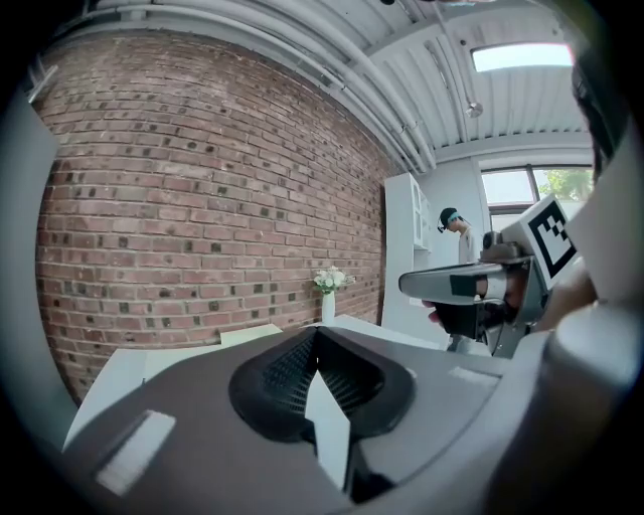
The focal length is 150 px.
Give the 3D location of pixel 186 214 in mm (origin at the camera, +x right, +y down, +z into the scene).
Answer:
(-497, -151, 445)

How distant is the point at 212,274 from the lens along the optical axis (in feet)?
1.695

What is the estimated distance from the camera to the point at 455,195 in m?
1.822

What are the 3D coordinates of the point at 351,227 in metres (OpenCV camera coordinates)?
(0.225, -0.200, 1.079)

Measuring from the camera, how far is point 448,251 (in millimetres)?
1725

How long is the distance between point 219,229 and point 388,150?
2159 mm

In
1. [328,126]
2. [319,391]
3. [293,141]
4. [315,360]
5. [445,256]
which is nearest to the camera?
[315,360]

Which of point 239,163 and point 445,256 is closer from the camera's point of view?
point 239,163

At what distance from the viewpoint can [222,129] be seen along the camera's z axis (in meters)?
0.492

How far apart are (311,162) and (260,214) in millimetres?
474

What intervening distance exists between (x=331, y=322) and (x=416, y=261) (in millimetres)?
1513

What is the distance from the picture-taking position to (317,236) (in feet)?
2.843

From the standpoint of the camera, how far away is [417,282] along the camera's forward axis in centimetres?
14.1

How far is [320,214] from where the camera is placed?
2.890ft

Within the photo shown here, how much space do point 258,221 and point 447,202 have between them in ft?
8.865

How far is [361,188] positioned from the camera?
117.7 centimetres

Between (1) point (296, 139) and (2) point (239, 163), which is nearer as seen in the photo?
(2) point (239, 163)

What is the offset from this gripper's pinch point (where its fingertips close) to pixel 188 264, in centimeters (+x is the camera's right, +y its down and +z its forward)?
(-49.5, -2.1, 34.7)

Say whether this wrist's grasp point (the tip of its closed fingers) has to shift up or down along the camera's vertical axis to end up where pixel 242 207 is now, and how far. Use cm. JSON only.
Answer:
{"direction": "up", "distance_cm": 25.6}

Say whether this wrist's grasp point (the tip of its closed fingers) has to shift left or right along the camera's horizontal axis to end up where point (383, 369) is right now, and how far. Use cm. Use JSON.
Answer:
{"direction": "right", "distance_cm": 1.9}

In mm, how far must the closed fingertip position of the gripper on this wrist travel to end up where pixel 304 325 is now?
784

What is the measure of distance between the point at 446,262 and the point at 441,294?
228.6cm

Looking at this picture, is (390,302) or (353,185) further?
(390,302)

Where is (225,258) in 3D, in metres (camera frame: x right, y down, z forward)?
(-0.380, 0.011, 0.551)

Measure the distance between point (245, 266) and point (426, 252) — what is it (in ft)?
6.375

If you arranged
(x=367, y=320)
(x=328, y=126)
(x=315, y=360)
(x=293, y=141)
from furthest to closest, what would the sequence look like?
(x=367, y=320), (x=328, y=126), (x=293, y=141), (x=315, y=360)

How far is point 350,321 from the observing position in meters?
0.875
